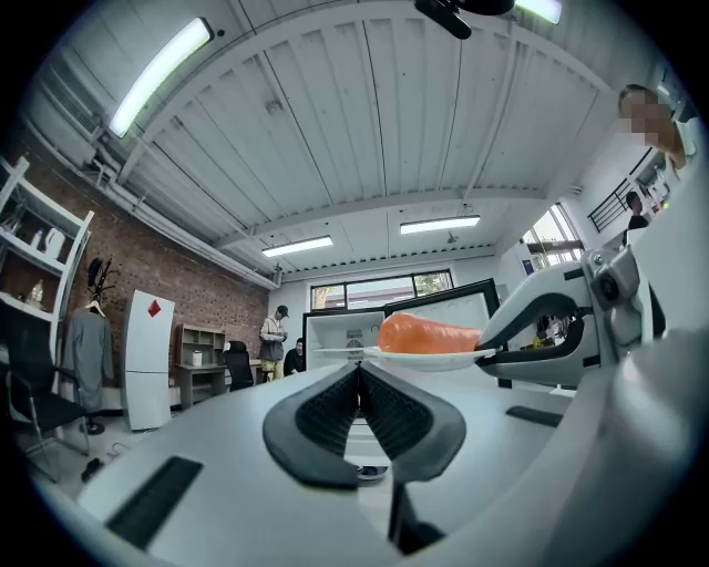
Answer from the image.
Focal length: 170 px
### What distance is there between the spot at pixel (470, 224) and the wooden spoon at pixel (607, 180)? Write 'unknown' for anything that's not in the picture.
unknown

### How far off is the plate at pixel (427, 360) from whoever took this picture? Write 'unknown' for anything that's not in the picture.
~0.10 m

